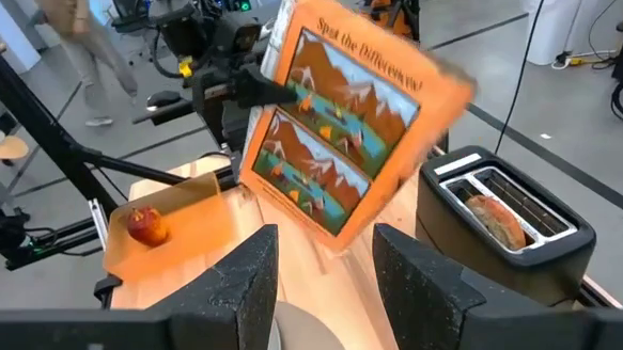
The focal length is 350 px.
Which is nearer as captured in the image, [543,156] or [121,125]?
[543,156]

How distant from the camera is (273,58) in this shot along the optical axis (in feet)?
1.421

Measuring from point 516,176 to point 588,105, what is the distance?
2.268 metres

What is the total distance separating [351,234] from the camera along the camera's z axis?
1.551ft

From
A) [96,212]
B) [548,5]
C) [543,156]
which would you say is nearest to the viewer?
[96,212]

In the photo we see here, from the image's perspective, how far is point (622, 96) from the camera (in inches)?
84.63

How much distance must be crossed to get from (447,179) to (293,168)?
0.228 m

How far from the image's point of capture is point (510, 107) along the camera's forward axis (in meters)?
2.345

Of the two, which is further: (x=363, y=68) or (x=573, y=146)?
(x=573, y=146)

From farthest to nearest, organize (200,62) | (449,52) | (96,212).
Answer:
(449,52), (96,212), (200,62)

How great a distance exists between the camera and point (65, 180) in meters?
2.733

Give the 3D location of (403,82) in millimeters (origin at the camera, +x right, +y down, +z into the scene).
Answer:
(93, -94, 354)

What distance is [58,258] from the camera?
202.0 cm

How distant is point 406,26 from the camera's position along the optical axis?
324.0 centimetres

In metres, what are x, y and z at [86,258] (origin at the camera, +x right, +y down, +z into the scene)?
(-1.343, 0.500, 1.968)

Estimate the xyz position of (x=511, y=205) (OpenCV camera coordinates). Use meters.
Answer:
(0.267, 0.041, 0.469)

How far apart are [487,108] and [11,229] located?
257.1 centimetres

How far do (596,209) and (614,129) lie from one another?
0.671 meters

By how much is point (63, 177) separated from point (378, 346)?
3155 mm

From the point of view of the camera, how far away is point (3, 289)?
75.41 inches

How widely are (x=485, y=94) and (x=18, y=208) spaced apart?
3602 mm

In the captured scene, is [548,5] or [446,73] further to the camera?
[548,5]

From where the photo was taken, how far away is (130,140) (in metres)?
3.034
